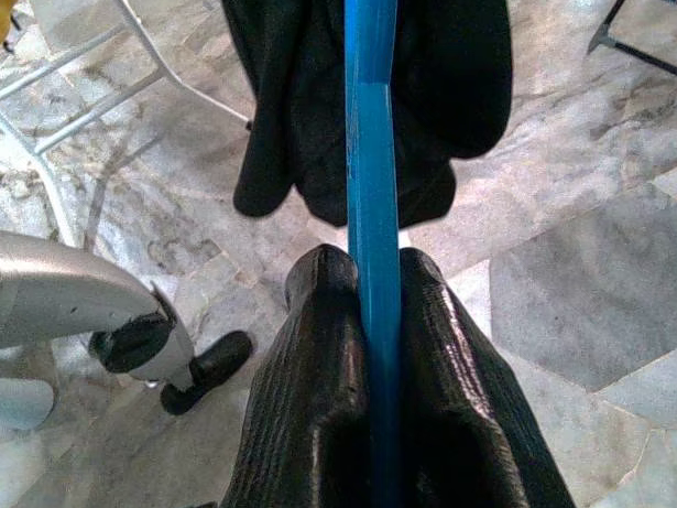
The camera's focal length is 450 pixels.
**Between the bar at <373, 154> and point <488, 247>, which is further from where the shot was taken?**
point <488, 247>

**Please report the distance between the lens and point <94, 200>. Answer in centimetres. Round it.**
99 centimeters

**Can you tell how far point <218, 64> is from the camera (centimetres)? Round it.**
114 centimeters

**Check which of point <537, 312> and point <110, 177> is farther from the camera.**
point <110, 177>

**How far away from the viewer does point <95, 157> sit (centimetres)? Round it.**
105 centimeters

